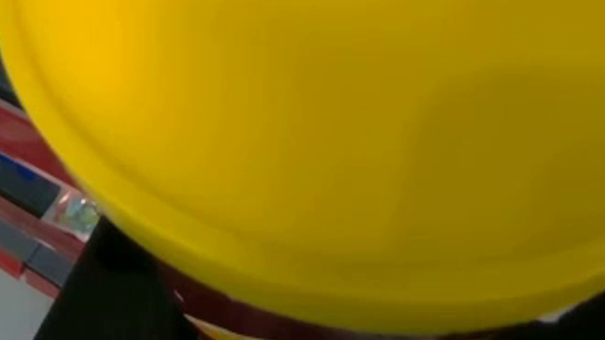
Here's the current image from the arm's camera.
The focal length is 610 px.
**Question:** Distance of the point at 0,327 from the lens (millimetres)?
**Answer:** About 1168 mm from the camera.

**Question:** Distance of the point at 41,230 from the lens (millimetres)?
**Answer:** About 804 mm from the camera.

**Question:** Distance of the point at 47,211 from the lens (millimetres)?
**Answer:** About 796 mm from the camera.

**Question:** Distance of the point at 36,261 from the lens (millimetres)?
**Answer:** About 1168 mm from the camera.

